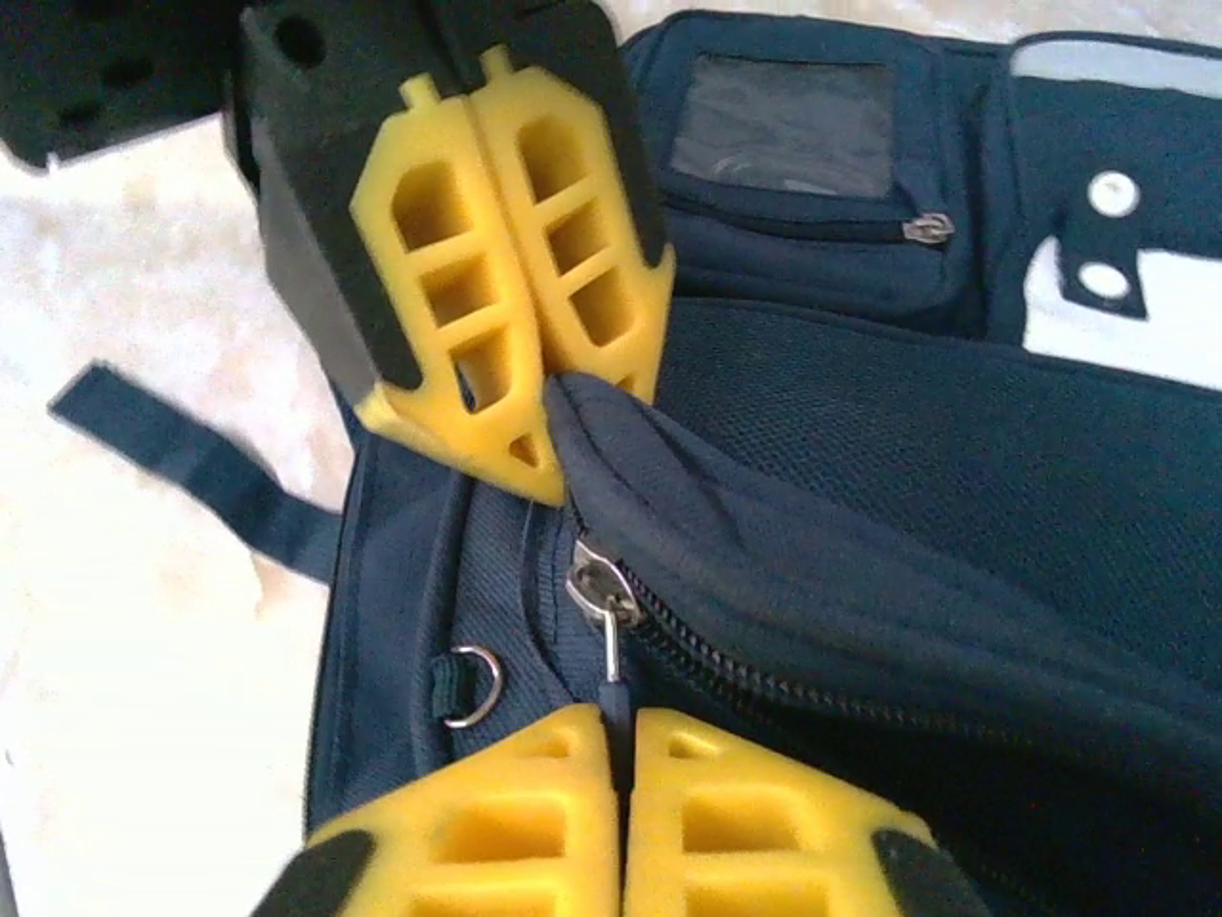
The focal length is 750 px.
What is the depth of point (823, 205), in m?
0.254
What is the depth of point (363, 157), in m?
0.095
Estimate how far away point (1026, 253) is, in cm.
23.8
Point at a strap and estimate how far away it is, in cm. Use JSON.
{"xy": [163, 440], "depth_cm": 27.0}
